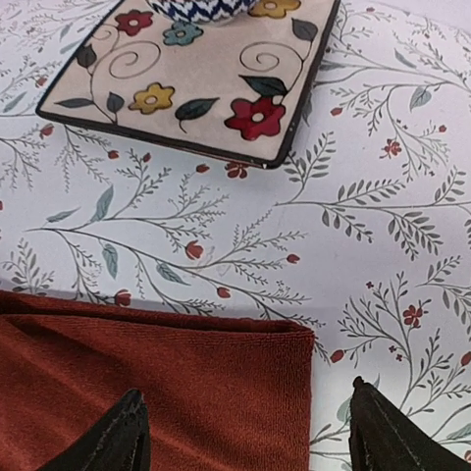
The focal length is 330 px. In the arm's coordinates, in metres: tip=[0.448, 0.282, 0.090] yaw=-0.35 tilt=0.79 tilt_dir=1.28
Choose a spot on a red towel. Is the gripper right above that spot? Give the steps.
Red towel: pixel (28, 370)
Where the gripper would land: (257, 383)
Gap right in the image ≈ -0.140 m
Gap up in the image ≈ -0.003 m
Image right, in the arm's axes = (cos(yaw), sin(yaw)) = (cos(-0.35), sin(-0.35)) = (0.939, -0.343)
Image up, in the arm's axes = (-sin(yaw), cos(yaw)) = (0.343, 0.939)
Move = gap right · image right + gap up · image up = -0.140 · (0.939, -0.343) + (-0.003) · (0.343, 0.939) = (-0.132, 0.045) m
Goal = tip + move = (0.448, 0.282) + (-0.132, 0.045) = (0.316, 0.327) m
Length of the move = √((-0.132)² + 0.045²) = 0.139 m
Lined up (within 0.02 m)? 0.139 ≥ 0.02, so no
